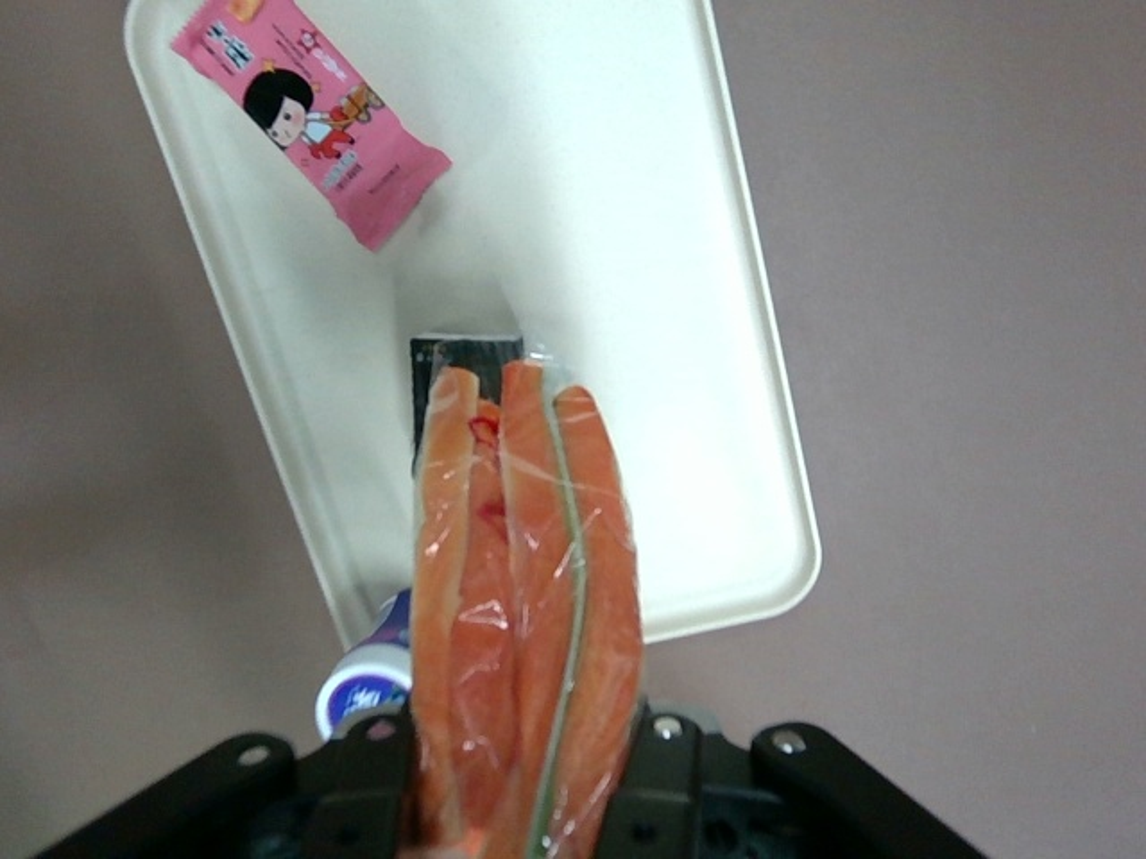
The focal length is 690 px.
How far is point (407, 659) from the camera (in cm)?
31.2
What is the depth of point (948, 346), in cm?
34.8
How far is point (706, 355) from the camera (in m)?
0.352
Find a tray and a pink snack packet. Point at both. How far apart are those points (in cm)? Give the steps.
Tray: pixel (586, 228), depth ≈ 34.0 cm
Pink snack packet: pixel (273, 61), depth ≈ 29.4 cm
Difference across the image ≈ 14.8 cm
Depth difference = 34.0 - 29.4 = 4.6 cm
Distance = √(difference across the image² + depth difference²) = √(14.8² + 4.6²) = 15.5 cm
